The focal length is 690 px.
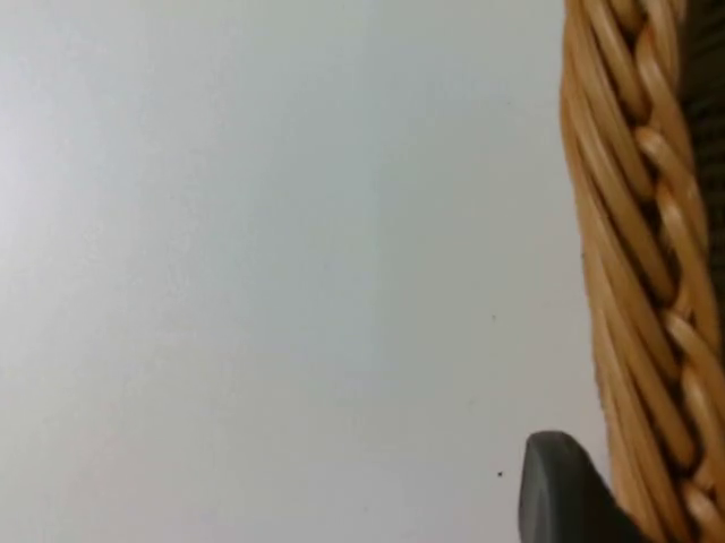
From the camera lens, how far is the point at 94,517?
0.155 meters

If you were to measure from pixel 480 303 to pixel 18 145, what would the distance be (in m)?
0.112

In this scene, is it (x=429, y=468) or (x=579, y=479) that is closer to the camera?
(x=579, y=479)

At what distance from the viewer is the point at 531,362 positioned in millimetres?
155

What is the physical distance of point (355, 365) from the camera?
0.512 feet

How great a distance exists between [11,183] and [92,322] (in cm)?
3.7

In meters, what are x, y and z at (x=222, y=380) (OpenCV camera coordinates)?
(-0.033, 0.022, 0.158)

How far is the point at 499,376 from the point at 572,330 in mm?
19

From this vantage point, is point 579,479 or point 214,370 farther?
point 214,370

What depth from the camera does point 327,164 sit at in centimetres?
16.0

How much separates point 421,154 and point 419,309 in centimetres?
3.6

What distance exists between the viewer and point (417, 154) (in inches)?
6.30

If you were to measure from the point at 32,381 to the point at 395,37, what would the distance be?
11.5cm

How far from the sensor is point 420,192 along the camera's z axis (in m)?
0.159

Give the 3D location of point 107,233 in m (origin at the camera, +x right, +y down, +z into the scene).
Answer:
(-0.059, -0.012, 0.160)

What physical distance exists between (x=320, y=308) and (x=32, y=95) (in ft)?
0.274

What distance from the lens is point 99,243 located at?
16.0 centimetres

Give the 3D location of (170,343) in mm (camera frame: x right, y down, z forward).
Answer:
(-45, 14, 159)

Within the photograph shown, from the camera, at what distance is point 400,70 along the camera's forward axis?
0.162 metres

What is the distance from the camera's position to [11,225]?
0.161 m
